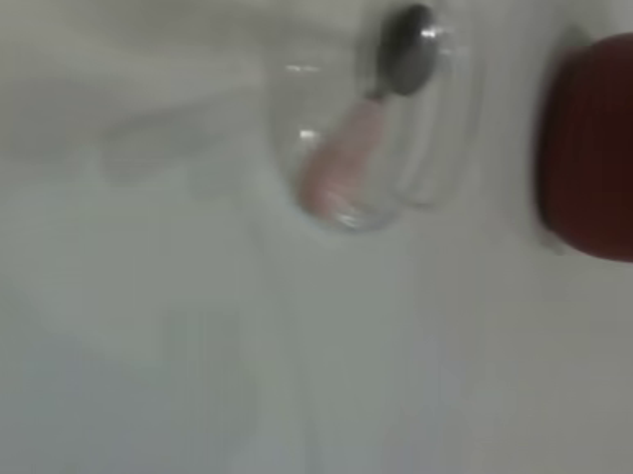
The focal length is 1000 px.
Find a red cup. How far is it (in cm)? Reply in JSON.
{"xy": [622, 146], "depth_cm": 38.2}
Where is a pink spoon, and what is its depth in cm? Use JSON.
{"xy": [355, 146], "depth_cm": 29.5}
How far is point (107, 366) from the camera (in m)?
0.227
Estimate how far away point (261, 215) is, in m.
0.265
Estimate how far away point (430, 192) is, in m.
0.339
